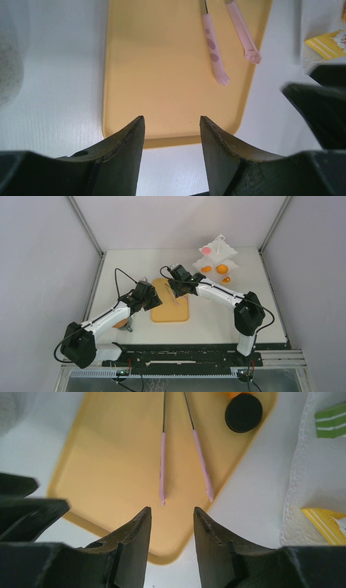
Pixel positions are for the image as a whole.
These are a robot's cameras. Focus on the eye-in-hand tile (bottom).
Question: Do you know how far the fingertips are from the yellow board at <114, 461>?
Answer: 14.7 cm.

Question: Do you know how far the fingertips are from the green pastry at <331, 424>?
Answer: 22.4 cm.

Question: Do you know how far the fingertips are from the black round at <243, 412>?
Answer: 16.5 cm.

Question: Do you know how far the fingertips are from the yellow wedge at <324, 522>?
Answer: 22.6 cm.

